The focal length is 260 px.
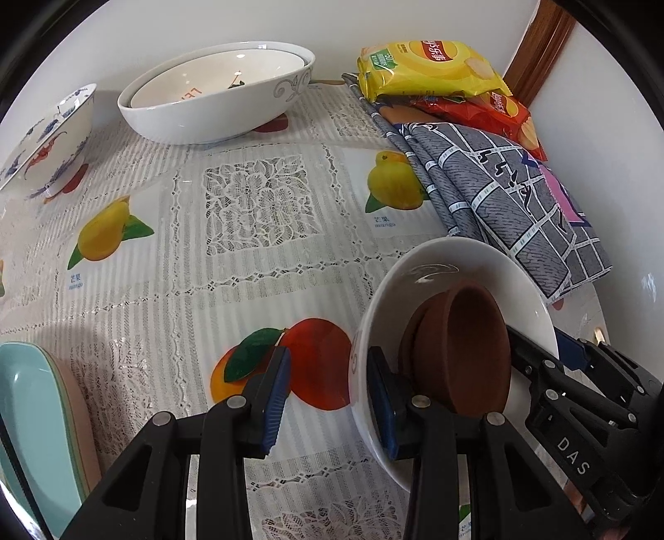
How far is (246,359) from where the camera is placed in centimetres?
13.3

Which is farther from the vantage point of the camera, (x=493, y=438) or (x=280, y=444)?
(x=280, y=444)

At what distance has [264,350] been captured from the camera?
0.136 meters

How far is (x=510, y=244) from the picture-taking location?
13.8 cm

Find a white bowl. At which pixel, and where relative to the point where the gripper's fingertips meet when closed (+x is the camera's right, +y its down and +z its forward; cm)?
(465, 265), offset (7.2, -4.7, -1.1)

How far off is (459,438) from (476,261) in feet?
0.293

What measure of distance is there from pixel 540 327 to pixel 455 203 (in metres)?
0.109

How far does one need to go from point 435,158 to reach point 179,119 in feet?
0.653

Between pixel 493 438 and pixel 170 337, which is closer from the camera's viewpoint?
pixel 493 438

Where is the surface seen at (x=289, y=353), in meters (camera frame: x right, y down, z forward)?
(-0.018, 0.031, 0.118)

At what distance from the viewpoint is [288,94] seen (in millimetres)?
161

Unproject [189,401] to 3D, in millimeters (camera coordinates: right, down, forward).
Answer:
(-78, 63, 118)

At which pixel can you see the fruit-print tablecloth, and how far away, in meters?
(257, 215), 0.168 meters

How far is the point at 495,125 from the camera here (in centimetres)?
22.6

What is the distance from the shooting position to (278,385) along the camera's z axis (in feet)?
0.311

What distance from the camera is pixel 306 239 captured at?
0.166 m

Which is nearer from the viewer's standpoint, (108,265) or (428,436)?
(428,436)

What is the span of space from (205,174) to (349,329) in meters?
0.162

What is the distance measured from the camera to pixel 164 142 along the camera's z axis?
160 mm

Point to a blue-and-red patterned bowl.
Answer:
[54, 137]
